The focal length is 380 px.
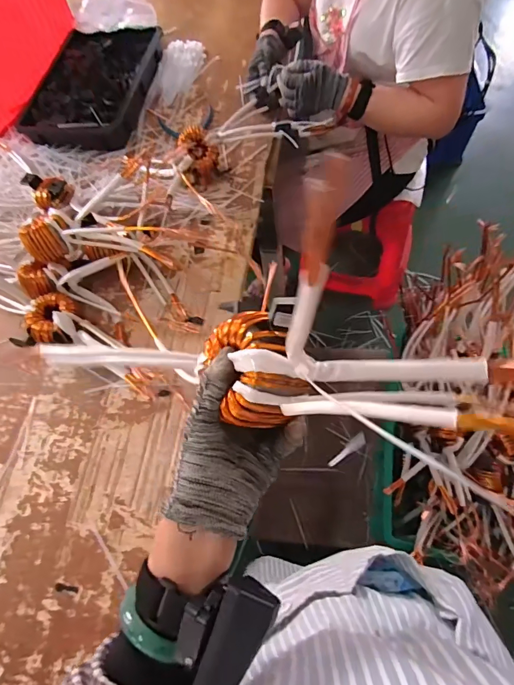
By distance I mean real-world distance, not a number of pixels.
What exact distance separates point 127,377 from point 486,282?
0.755 meters

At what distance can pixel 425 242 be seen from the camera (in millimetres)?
1761

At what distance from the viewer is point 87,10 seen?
0.884 m

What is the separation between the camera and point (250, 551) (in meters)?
1.145

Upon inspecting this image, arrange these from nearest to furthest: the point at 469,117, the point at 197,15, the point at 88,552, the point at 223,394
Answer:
the point at 223,394 → the point at 88,552 → the point at 197,15 → the point at 469,117

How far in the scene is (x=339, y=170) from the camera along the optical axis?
96.5 centimetres

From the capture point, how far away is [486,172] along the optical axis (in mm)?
2051

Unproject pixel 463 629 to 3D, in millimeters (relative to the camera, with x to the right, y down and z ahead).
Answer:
(180, 251, 332)

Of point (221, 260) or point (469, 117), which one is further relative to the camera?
point (469, 117)

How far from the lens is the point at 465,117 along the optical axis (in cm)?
155.5

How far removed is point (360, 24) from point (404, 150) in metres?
0.279

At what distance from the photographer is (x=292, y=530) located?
40.29 inches

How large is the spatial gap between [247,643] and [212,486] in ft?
0.297

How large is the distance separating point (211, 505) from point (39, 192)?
0.690 metres

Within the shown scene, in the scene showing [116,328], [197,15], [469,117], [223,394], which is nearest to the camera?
[223,394]

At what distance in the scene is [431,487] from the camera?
833mm

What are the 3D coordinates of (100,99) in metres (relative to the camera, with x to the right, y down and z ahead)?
(-0.350, -0.541, 0.847)

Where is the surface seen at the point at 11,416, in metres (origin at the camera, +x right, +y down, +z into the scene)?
(-0.404, 0.122, 0.627)

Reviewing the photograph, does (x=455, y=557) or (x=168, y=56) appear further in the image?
(x=168, y=56)

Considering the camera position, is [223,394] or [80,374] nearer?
[223,394]

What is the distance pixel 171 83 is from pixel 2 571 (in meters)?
1.039

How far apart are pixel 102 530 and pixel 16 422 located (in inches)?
9.32

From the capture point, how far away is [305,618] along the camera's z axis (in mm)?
347
